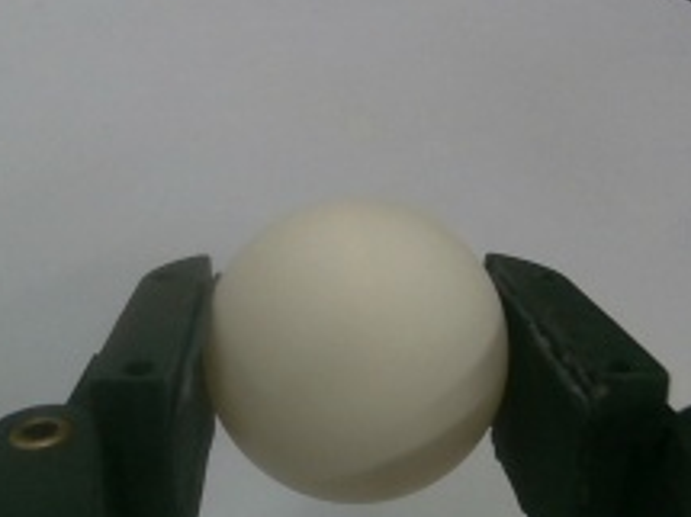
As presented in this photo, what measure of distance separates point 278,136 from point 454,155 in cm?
8.0

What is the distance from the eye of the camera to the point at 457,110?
0.335 m

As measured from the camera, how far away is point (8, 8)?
28.3 cm

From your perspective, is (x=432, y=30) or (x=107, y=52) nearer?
(x=107, y=52)

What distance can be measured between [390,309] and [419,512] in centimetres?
14.8

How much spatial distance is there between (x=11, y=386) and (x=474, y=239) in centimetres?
17.7

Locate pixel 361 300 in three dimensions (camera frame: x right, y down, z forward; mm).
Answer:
(1, 4, 68)

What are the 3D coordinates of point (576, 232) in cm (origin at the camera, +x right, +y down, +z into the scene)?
(9.6, -1.1, 30.3)

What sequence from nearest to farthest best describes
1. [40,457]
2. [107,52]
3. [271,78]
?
1. [40,457]
2. [107,52]
3. [271,78]

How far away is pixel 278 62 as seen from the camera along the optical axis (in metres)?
0.317

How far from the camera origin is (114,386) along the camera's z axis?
6.9cm

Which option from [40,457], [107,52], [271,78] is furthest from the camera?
[271,78]

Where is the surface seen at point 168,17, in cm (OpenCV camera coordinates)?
(-8.1, -11.0, 31.3)

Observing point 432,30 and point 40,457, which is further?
point 432,30

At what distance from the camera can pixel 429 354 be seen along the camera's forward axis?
69mm

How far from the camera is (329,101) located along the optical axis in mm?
310

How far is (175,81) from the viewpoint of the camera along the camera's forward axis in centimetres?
28.6

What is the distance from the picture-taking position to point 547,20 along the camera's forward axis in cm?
42.0

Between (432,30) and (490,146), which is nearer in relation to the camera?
(490,146)

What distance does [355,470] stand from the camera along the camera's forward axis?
0.262ft

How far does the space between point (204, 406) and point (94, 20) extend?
25.7 centimetres

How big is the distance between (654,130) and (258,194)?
0.227 m

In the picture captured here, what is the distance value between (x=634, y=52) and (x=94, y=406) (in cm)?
42.8
